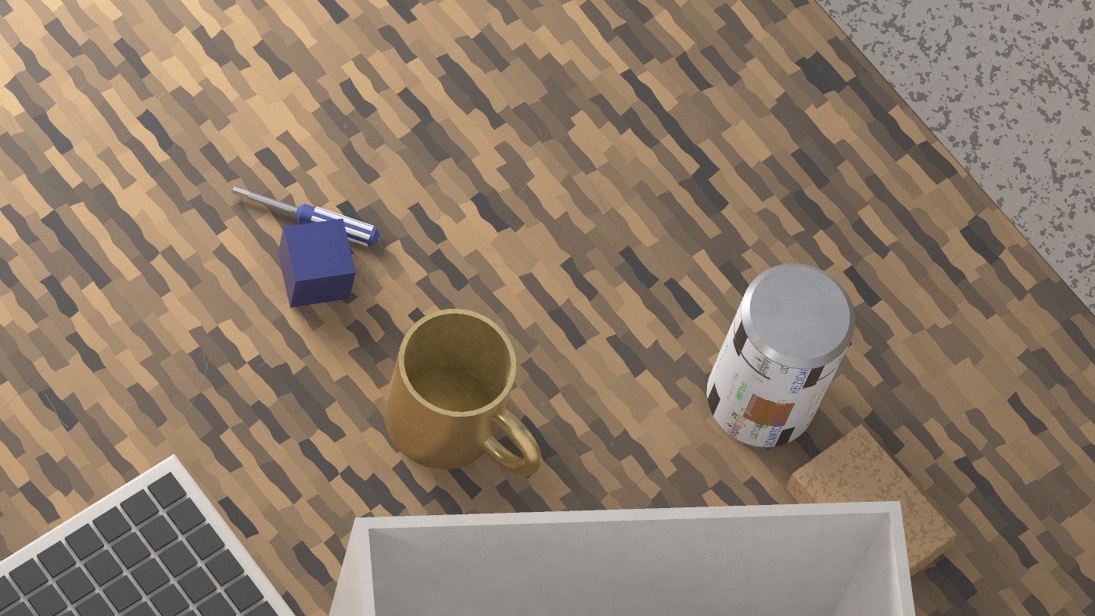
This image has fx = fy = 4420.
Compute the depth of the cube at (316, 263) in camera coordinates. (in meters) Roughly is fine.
2.6 m from the camera.
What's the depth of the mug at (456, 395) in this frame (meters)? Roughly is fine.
2.6 m.
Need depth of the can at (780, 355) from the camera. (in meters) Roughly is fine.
Approximately 2.5 m.
